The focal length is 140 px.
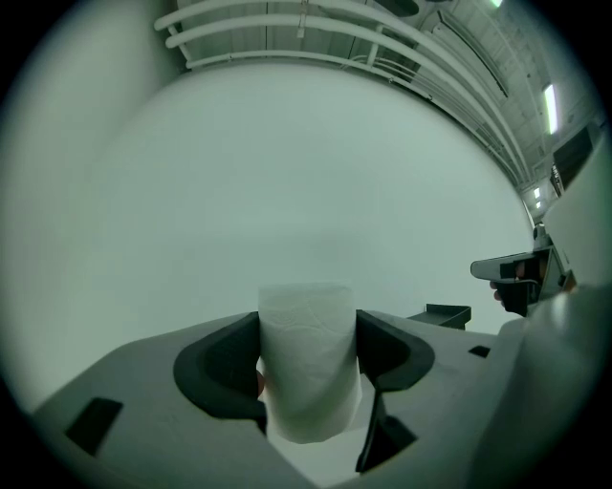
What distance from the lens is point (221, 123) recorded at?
1.029 ft

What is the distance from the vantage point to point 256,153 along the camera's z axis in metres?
0.285

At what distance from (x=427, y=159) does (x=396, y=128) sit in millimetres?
167

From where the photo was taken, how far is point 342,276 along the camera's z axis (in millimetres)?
230

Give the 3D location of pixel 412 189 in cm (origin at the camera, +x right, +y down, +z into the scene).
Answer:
(27.5, -13.8, 31.3)

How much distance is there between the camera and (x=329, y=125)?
1.146ft

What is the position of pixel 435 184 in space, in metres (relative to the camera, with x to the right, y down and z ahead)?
(0.398, -0.179, 0.340)

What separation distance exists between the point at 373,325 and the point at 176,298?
285 millimetres

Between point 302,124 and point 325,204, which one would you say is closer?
point 325,204

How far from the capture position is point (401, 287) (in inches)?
9.27

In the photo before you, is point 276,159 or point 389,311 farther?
point 276,159

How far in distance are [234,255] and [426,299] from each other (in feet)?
1.220

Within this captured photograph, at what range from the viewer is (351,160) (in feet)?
1.017

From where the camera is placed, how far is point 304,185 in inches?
10.69

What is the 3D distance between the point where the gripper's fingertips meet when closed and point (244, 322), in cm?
6.1

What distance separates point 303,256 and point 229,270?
0.121m

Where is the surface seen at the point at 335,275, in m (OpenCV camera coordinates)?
(0.047, 0.054, 0.229)

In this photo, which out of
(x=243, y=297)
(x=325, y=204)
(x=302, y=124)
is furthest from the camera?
(x=302, y=124)

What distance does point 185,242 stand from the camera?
214 mm

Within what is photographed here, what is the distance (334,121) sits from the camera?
0.360m

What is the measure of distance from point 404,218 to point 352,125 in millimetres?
331

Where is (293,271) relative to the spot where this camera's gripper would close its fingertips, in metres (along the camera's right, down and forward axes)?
(-0.029, -0.007, 0.114)

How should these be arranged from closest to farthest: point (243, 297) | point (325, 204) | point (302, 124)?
point (243, 297), point (325, 204), point (302, 124)

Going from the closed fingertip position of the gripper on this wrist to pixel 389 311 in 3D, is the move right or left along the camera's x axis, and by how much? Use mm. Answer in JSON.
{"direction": "right", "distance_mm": 138}

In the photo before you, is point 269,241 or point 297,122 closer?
point 269,241

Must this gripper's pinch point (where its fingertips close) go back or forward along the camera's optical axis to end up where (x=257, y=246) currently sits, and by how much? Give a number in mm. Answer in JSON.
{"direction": "forward", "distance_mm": 118}

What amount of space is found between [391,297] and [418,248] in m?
0.127
